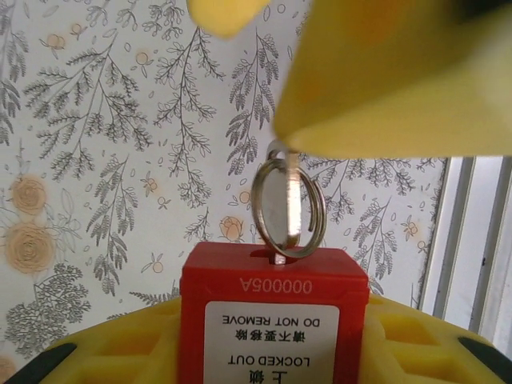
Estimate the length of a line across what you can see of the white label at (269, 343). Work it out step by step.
Real size: about 2.6 cm
Edges: (205, 342), (335, 345)
Size in pixels = sqrt((335 - 205)^2 + (345 - 342)^2) = 130 px
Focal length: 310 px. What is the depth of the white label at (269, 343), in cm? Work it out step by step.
Depth = focal length * real size / size in pixels = 310 * 2.6 / 130 = 6.2 cm
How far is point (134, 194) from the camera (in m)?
0.24
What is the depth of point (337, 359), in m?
0.06
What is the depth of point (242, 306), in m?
0.06
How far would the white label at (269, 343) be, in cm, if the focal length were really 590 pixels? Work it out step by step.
Depth = focal length * real size / size in pixels = 590 * 2.6 / 130 = 11.8 cm
